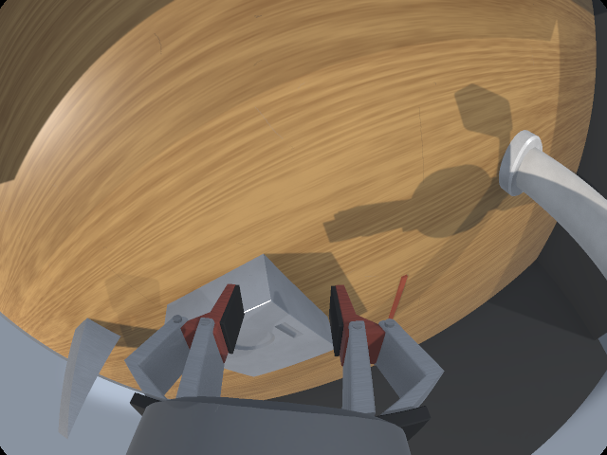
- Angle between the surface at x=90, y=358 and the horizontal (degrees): 90
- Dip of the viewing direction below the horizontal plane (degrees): 49
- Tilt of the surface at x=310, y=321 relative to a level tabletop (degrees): 89
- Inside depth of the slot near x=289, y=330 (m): 0.004
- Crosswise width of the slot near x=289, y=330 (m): 0.011
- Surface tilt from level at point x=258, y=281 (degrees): 90
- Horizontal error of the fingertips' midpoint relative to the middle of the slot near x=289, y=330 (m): 0.085
